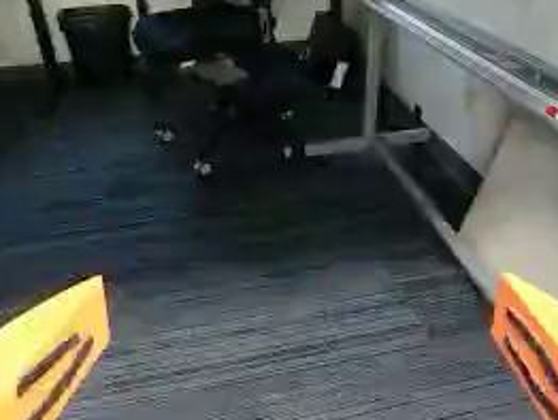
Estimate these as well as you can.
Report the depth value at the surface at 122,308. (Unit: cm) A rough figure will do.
That's 146 centimeters.
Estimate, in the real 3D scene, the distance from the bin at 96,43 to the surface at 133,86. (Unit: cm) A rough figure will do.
It comes to 29 centimeters.
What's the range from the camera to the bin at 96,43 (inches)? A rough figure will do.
The camera is 107 inches from the bin at 96,43.
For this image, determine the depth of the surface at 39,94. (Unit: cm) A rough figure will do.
It's about 277 centimeters away.
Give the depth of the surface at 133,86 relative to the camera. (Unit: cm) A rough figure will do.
It's 283 centimeters away.
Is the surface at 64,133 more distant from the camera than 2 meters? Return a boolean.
true
